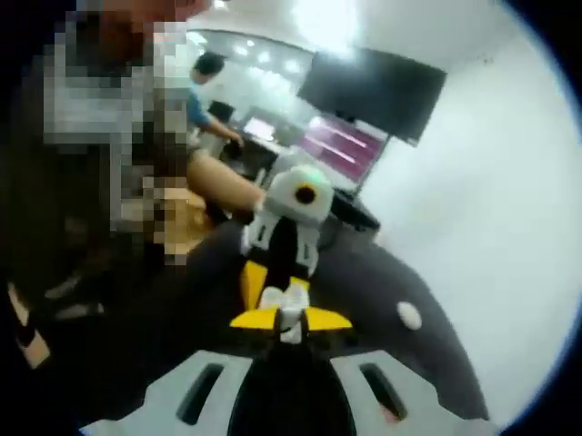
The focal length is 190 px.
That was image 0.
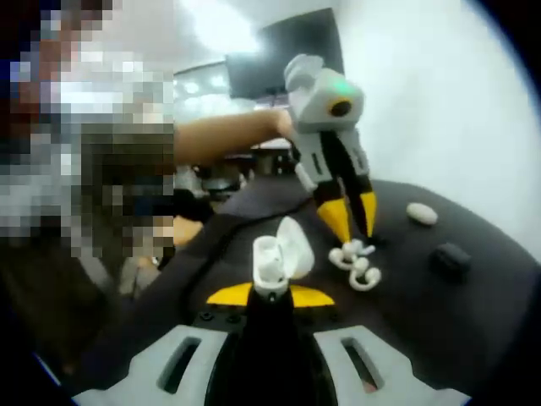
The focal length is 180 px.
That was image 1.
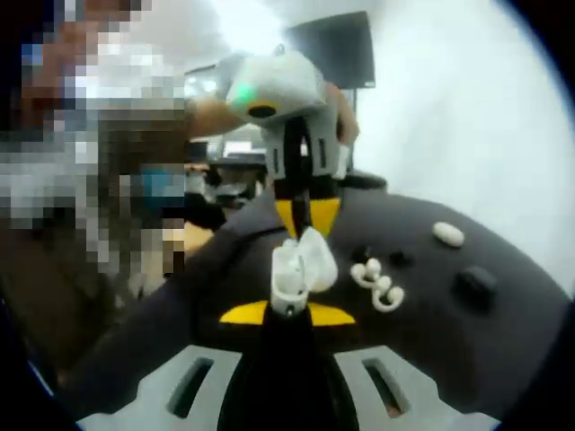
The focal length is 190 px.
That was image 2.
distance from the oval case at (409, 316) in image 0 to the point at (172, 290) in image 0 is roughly 358mm
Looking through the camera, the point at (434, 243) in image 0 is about 704mm away.
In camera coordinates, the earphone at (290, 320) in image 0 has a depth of 111mm.
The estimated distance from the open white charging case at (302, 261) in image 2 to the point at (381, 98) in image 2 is 1549mm.
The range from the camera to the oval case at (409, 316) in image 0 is 265mm.
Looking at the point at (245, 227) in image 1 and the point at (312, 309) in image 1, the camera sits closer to the point at (312, 309) in image 1.
